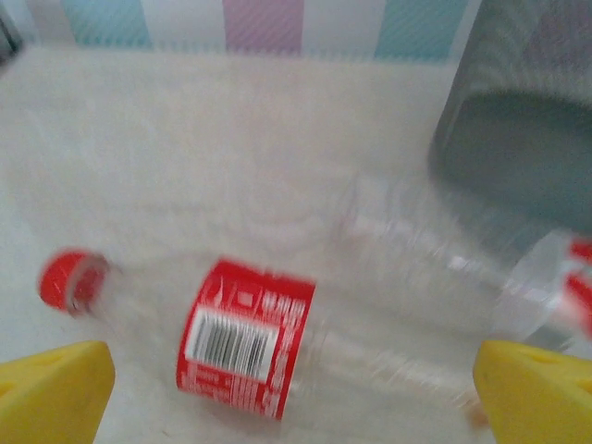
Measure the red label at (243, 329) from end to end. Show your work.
Actual size ≈ 5.3 cm
Opposite edges: (225, 402), (259, 271)
Size in pixels = √((259 − 225)² + (402 − 271)²) = 135 px
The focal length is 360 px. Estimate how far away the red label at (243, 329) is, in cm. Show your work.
Distance = focal length × actual size / size in pixels = 360 × 5.3 / 135 = 14.1 cm
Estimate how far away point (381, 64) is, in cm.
39.7
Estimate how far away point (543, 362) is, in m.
0.08
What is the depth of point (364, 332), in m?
0.20
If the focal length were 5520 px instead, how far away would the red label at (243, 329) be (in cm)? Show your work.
Distance = focal length × actual size / size in pixels = 5520 × 5.3 / 135 = 216.7 cm
